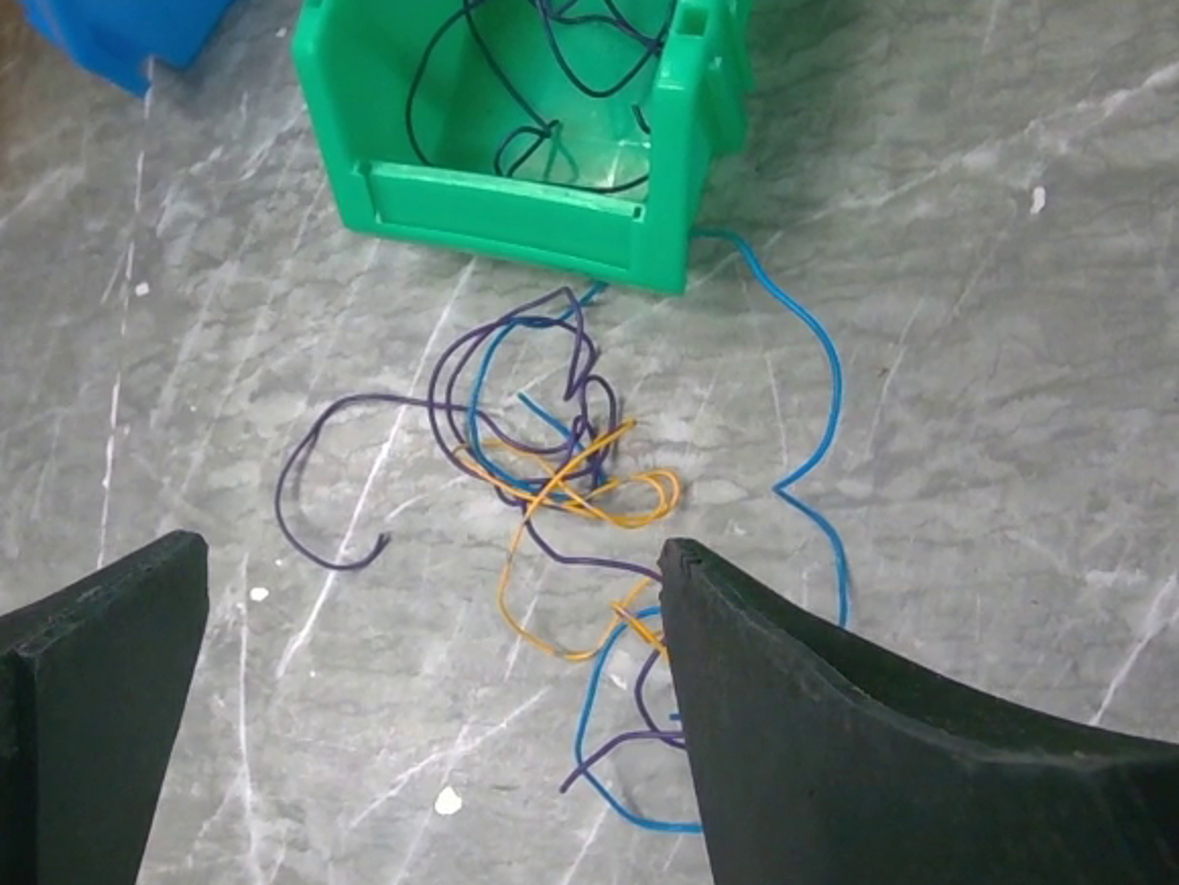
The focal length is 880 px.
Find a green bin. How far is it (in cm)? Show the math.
Pixel: (444, 200)
Edge pixels: (314, 124), (745, 124)
Span in pixels = 745 - 314 = 431 px
Real span: about 12.9 cm
Depth = focal length * real span / span in pixels = 880 * 12.9 / 431 = 26.3 cm
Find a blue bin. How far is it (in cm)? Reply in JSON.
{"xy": [127, 7], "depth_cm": 33.3}
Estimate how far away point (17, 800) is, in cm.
8.6
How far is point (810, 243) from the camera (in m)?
0.27
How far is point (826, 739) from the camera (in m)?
0.08
